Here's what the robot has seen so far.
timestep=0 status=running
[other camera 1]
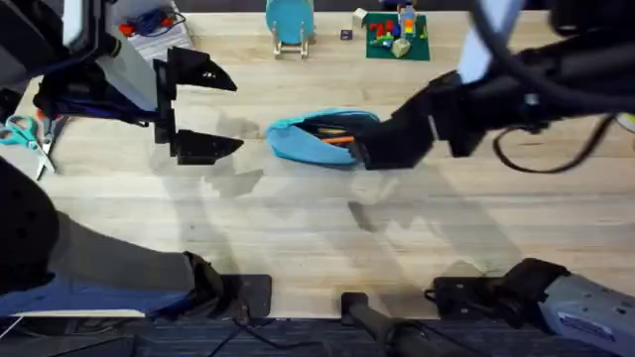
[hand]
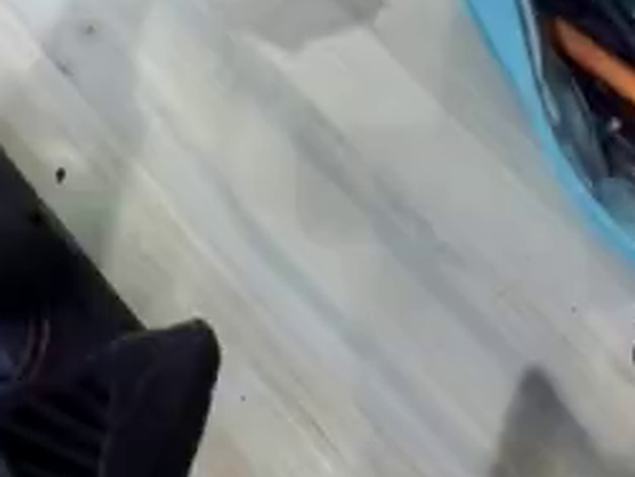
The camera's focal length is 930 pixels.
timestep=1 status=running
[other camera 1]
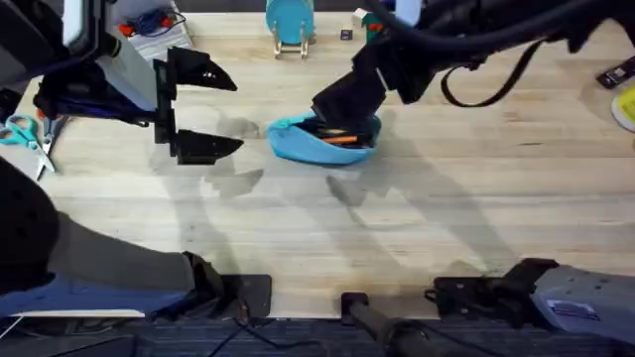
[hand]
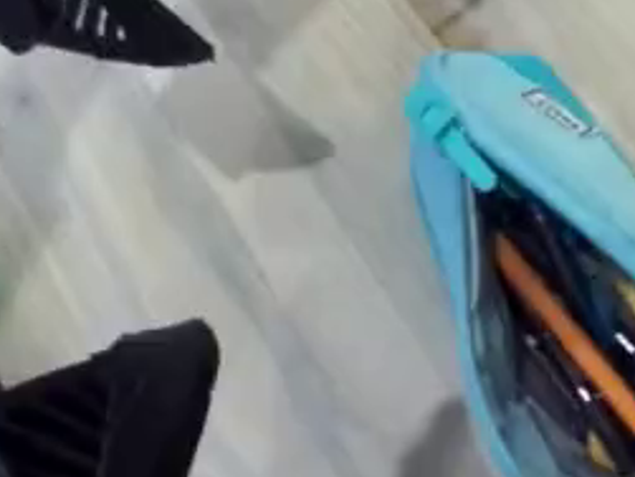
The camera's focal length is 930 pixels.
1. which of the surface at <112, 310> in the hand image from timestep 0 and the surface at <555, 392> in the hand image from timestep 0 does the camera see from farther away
surface at <112, 310> in the hand image from timestep 0
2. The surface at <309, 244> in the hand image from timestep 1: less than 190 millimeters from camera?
No.
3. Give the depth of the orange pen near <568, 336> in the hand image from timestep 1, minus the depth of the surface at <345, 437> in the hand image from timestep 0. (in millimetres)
-80
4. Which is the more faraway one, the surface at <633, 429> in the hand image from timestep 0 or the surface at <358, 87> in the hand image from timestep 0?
surface at <358, 87> in the hand image from timestep 0
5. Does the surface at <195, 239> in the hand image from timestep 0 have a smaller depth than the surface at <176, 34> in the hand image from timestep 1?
No.
